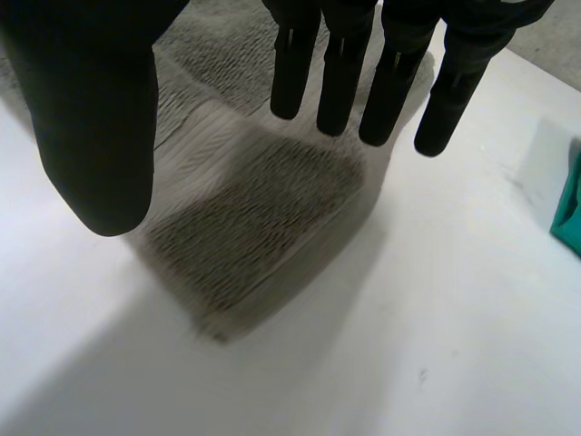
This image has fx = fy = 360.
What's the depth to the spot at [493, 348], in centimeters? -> The camera is 18.4cm from the spot at [493, 348].
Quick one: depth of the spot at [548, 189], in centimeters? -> Somewhere near 30.5cm.
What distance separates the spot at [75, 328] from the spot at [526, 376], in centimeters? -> Roughly 20.9cm.
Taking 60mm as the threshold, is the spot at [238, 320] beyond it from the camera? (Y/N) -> Y
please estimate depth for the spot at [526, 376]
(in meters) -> Close to 0.179m.
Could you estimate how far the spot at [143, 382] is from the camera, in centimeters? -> It's roughly 12.6cm from the lens.
